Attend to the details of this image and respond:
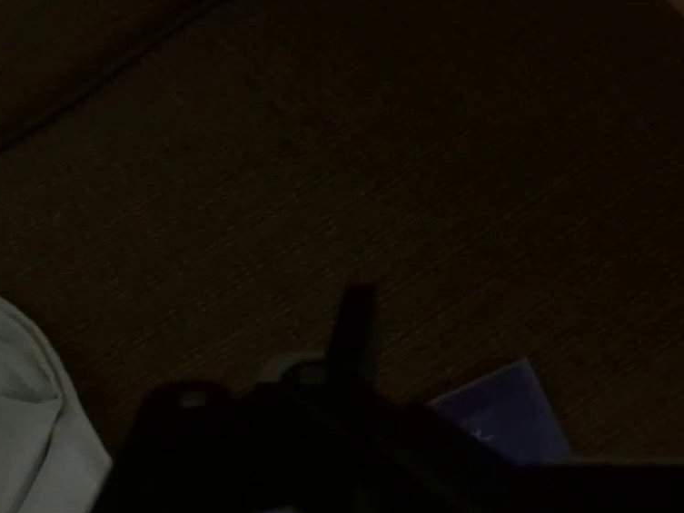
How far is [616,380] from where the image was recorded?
31.5 centimetres

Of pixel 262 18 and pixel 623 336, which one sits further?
pixel 262 18

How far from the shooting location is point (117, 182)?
399 millimetres

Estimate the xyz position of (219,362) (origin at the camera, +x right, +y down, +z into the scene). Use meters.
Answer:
(-0.062, 0.054, 0.353)

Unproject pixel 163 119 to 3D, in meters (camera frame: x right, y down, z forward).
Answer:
(-0.103, -0.080, 0.405)

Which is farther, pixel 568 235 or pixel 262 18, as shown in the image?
pixel 262 18

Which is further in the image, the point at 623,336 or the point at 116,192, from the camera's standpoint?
the point at 116,192

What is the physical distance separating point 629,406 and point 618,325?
0.130ft

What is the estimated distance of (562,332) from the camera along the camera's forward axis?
1.067 feet

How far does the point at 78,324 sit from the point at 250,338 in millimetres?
95

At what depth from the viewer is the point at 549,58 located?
36.7 centimetres

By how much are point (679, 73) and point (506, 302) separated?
6.57 inches

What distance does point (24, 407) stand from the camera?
13.17 inches

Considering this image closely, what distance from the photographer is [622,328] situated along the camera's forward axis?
32.1 cm

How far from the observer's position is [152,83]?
414 mm

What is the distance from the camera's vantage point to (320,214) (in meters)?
0.36

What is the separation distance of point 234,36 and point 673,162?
264mm

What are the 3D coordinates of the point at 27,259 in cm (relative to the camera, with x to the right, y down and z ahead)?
(-17.3, 0.1, 39.7)

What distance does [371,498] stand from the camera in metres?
0.10

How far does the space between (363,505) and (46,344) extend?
0.30 meters

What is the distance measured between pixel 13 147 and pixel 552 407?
1.138 feet
